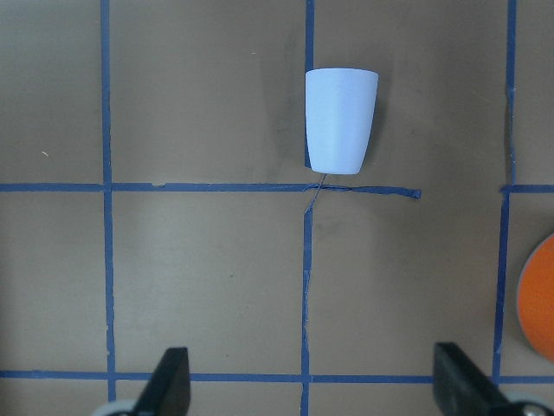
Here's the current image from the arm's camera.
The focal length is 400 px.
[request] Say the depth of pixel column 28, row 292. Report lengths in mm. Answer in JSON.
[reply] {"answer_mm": 498}
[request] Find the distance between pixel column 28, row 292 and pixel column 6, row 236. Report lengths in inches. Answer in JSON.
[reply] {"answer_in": 2.9}
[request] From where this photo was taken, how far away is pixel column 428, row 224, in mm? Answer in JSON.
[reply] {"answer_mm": 483}
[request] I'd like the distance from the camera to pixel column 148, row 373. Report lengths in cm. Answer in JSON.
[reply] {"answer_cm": 50.2}
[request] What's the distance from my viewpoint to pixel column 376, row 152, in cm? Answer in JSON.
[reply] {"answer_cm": 48.0}
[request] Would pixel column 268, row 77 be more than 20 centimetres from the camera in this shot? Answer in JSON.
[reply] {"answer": true}
